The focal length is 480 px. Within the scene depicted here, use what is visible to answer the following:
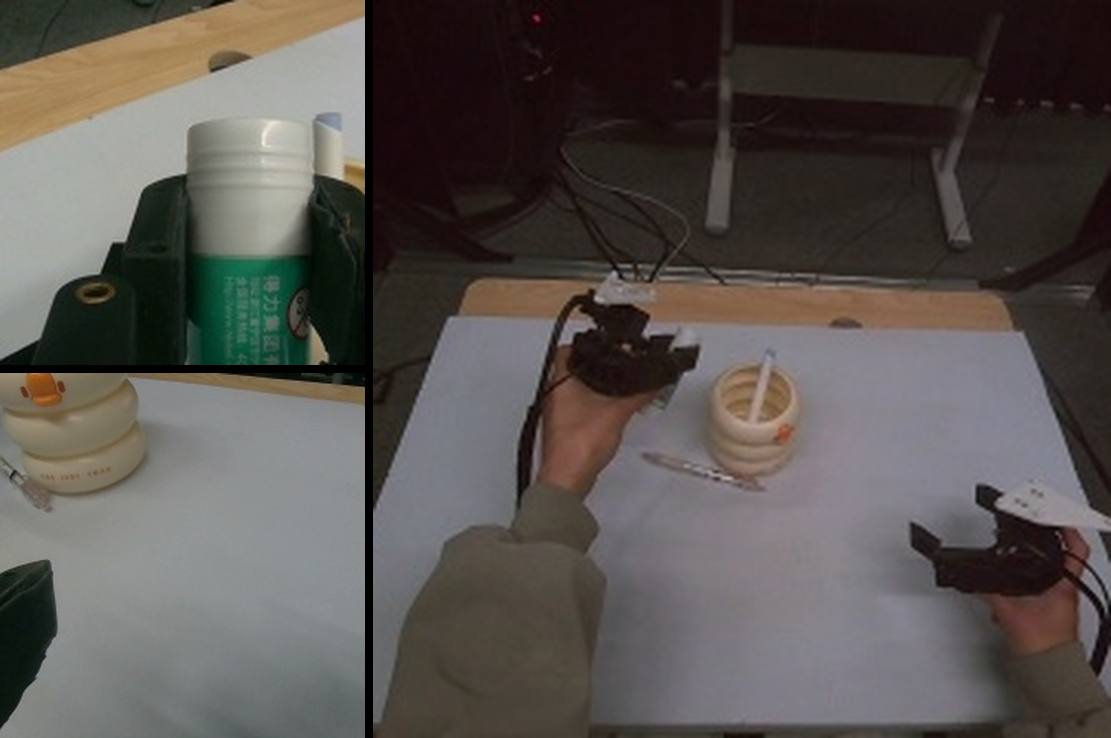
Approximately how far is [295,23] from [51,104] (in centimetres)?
26.5

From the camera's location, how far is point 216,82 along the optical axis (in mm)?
381

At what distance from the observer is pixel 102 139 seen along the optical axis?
0.328m

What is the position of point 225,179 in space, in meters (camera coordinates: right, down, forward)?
(0.007, 0.000, 0.078)

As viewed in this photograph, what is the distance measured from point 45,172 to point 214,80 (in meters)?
0.156

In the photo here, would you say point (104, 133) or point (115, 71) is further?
point (115, 71)

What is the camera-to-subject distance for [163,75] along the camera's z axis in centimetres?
41.0

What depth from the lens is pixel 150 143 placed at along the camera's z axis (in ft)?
1.090

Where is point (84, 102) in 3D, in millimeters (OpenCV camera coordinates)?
(-76, -63, 379)

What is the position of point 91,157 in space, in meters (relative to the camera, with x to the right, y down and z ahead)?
(-0.060, -0.016, 0.318)

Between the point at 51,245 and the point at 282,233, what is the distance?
21.9 centimetres

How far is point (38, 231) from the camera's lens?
27.8 cm

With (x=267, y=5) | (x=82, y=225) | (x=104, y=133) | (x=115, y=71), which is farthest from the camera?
(x=267, y=5)

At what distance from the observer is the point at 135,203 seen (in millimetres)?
300

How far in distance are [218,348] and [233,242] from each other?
0.017 meters

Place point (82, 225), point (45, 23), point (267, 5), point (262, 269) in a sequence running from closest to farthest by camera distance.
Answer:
point (262, 269), point (82, 225), point (267, 5), point (45, 23)

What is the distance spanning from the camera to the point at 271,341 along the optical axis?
0.246 feet

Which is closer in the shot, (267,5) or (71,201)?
(71,201)

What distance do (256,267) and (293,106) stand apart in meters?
0.318

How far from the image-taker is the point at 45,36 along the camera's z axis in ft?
4.515

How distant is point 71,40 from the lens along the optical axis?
1.383 meters

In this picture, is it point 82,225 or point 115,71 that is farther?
point 115,71

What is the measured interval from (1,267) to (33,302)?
0.028 metres
